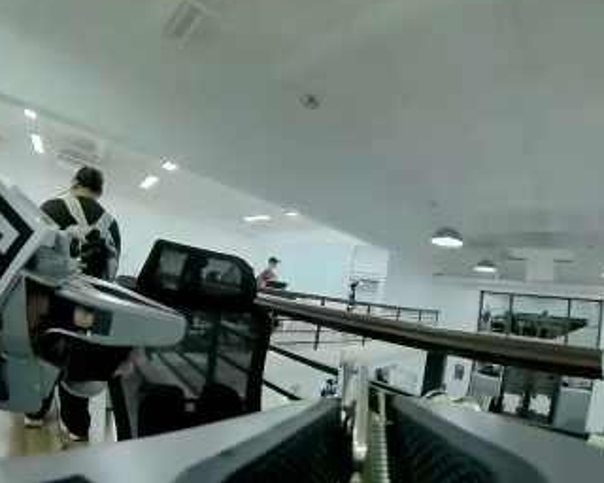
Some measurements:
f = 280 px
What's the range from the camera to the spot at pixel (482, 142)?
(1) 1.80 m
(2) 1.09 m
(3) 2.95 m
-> 3
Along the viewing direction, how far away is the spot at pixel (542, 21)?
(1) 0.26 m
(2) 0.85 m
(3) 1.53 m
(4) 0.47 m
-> 3
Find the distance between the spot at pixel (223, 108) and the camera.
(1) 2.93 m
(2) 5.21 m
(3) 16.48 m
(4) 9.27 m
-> 1
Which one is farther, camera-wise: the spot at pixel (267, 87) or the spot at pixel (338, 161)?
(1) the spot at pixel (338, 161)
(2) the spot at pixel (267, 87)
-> 1
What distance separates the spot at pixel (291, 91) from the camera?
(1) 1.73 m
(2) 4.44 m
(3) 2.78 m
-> 3
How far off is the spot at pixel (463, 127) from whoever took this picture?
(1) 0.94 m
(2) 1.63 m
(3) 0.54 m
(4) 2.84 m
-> 4
